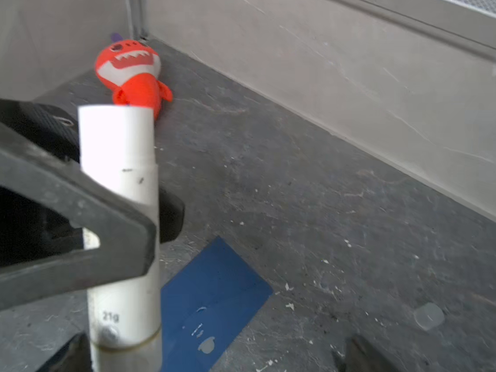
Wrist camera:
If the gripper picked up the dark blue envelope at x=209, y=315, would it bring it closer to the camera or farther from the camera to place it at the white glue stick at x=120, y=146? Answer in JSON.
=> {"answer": "closer"}
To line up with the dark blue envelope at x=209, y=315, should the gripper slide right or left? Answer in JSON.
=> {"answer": "left"}
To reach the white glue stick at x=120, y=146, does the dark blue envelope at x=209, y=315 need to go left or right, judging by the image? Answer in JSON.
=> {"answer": "left"}
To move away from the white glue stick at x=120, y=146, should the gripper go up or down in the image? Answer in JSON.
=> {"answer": "down"}
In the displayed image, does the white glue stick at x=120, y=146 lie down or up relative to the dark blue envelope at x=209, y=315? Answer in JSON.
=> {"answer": "up"}
